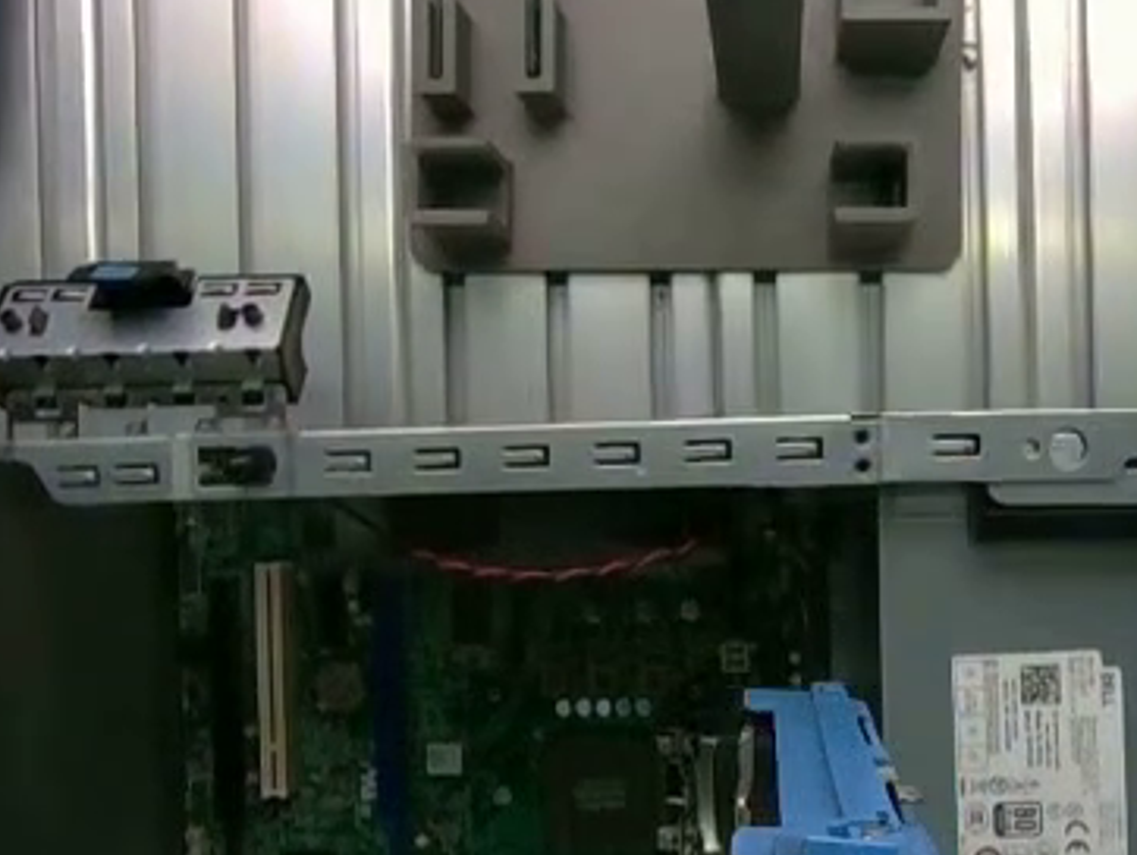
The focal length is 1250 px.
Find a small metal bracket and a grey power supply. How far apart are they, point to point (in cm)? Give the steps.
Small metal bracket: at (136, 337), depth ~ 34.5 cm
Grey power supply: at (1041, 799), depth ~ 31.3 cm
Gap across the image ~ 27.3 cm
Depth gap = 34.5 - 31.3 = 3.2 cm
Straight-line distance = sqrt(gap across the image**2 + depth gap**2) = sqrt(27.3**2 + 3.2**2) = 27.5 cm
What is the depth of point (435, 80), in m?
0.448
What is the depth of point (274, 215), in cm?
47.8
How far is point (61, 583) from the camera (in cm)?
36.6
